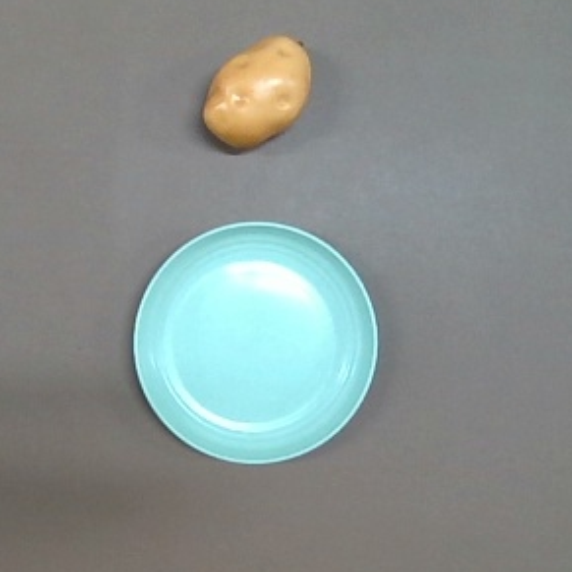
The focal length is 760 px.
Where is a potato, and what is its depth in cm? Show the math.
Location: (260, 91)
Opposite edges: (206, 125), (309, 63)
Size in pixels = √((309 − 206)² + (125 − 63)²) = 120 px
True size ≈ 8.9 cm
Depth = focal length × true size / size in pixels = 760 × 8.9 / 120 = 56.4 cm
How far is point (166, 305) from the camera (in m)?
0.63
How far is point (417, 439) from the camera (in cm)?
64.8
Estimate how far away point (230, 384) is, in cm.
64.1
